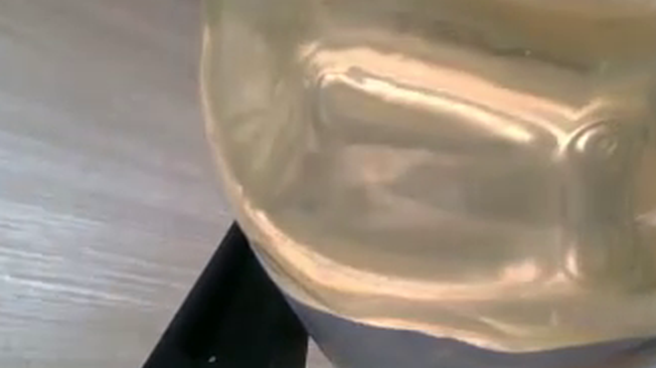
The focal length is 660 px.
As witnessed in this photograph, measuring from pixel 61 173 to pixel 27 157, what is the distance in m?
0.018

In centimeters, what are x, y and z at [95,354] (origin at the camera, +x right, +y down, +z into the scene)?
(-11.9, 8.9, 36.0)

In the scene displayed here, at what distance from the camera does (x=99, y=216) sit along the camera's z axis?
38.6 centimetres

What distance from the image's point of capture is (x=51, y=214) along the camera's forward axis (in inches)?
14.67

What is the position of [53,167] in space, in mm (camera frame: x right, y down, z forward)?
(-147, -9, 382)

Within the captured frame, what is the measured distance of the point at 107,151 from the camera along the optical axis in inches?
15.79

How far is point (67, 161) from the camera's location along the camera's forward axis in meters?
0.387

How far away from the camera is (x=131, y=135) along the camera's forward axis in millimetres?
413

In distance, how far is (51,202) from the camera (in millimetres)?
375

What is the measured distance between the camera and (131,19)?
439 mm

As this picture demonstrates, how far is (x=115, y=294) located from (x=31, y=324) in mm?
43

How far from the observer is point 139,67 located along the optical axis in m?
0.430

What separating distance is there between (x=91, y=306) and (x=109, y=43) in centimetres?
16.2
